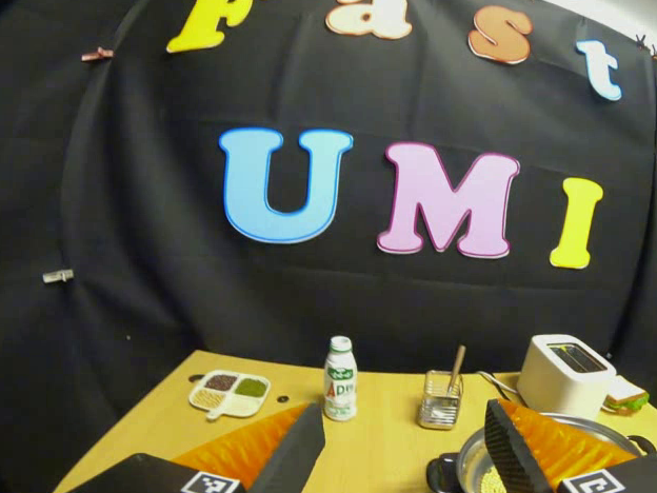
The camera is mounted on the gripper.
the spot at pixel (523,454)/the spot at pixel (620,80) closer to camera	The spot at pixel (523,454)
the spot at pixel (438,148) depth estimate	80.4 cm
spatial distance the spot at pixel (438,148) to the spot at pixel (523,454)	84.4 cm
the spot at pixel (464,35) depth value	74.7 cm
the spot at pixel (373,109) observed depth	79.5 cm
